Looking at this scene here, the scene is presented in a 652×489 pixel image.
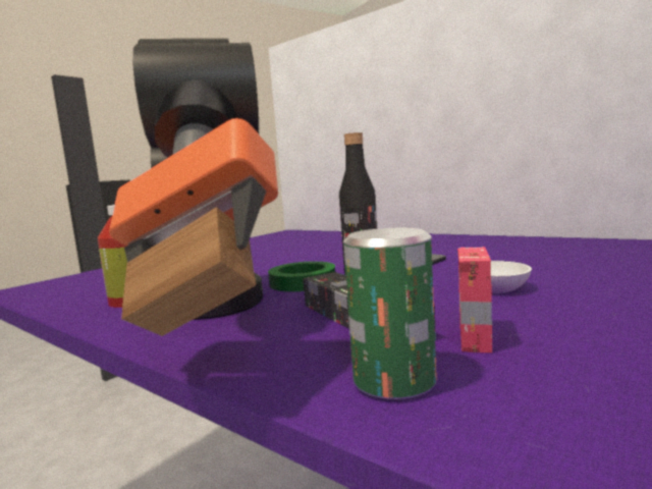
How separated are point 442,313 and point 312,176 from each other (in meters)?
0.891

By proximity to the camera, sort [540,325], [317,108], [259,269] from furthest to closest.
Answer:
[317,108] → [259,269] → [540,325]

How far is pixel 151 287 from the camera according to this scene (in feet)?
0.973

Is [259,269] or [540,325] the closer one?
[540,325]

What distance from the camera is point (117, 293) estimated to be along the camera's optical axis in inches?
24.76

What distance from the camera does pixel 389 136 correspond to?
1.139 metres

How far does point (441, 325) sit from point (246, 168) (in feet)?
0.905

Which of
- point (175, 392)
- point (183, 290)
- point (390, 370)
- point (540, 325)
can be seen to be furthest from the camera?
point (540, 325)

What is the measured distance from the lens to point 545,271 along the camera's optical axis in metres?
0.654

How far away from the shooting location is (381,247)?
0.298 meters

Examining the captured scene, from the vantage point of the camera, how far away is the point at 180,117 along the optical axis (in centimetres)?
38.5

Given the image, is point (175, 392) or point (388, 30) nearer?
point (175, 392)

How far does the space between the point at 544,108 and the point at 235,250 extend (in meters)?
0.850

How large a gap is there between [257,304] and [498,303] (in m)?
0.310

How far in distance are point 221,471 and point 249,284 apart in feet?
3.701

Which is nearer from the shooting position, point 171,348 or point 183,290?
point 183,290

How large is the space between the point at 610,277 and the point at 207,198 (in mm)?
558

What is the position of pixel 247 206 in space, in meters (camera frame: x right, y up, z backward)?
(-0.056, 0.027, -0.308)

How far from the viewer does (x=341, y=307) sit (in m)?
0.480

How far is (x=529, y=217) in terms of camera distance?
0.959m

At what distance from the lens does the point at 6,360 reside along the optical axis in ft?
7.135

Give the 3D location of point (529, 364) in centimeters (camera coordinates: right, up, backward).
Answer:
(17.1, -10.1, -36.2)

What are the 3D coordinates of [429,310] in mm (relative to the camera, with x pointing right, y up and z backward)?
(76, -48, -316)
